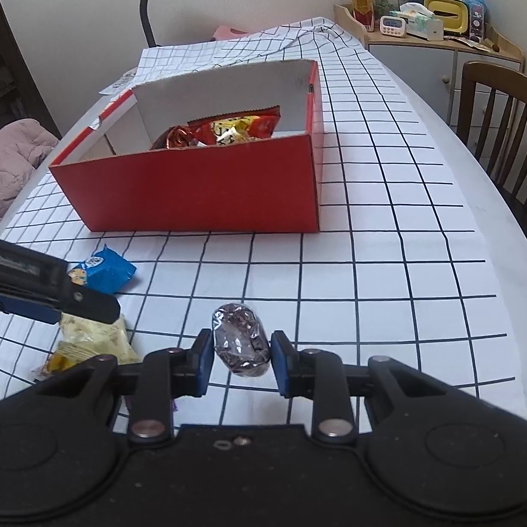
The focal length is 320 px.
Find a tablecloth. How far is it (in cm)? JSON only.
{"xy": [378, 271], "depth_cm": 25.9}
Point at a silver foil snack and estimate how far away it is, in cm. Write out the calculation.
Position in the image: (240, 344)
Edges: (236, 303), (245, 376)
Size in pixels = sqrt((245 - 236)^2 + (376 - 303)^2) = 74 px
Real size: about 3.3 cm
Distance = focal length * real size / size in pixels = 320 * 3.3 / 74 = 14.3 cm
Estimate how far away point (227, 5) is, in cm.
85.4
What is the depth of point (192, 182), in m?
0.271
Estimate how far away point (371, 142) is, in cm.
38.1
